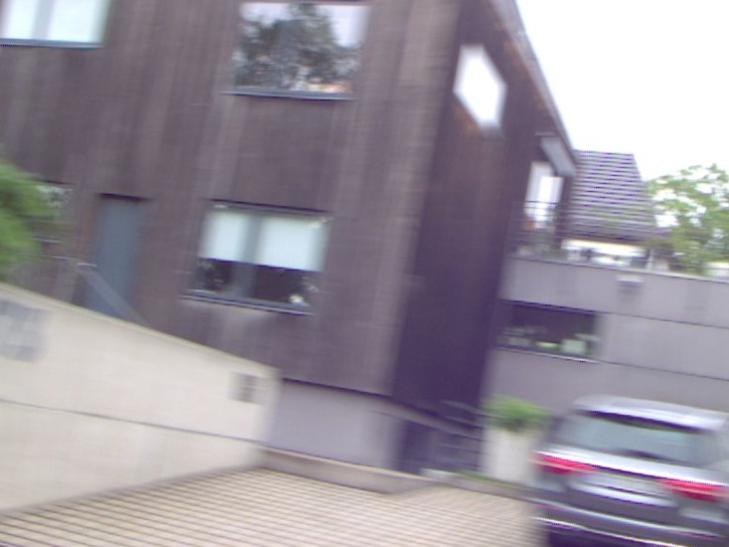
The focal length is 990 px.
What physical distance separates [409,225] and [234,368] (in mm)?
3264

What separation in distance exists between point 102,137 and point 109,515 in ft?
26.2

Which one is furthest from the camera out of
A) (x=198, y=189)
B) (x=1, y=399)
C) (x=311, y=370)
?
(x=198, y=189)

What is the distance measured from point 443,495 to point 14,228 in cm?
584

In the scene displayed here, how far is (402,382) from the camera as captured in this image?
13274mm

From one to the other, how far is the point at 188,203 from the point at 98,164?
1685mm

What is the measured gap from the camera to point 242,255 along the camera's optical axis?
14138 millimetres

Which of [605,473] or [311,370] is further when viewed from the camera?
[311,370]

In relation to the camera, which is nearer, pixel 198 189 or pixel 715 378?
pixel 198 189

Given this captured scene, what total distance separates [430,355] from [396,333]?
142 cm

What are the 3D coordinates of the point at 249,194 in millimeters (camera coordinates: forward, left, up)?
(14023, 1520, 1005)

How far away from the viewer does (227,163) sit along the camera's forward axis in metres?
14.3

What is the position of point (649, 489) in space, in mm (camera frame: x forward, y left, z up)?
(7892, -2359, -1700)

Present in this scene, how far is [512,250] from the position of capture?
17.2m

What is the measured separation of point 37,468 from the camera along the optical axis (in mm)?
8403

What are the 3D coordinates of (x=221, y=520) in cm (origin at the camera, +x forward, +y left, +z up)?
(876, 126, -211)

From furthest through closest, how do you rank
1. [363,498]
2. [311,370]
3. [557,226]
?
[557,226] → [311,370] → [363,498]

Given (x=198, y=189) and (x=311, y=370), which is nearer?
(x=311, y=370)

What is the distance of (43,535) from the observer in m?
7.66

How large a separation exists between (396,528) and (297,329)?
4.56 metres

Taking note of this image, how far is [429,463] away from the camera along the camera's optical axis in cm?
1498

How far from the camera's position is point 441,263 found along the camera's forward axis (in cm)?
1417

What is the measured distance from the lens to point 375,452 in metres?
12.9
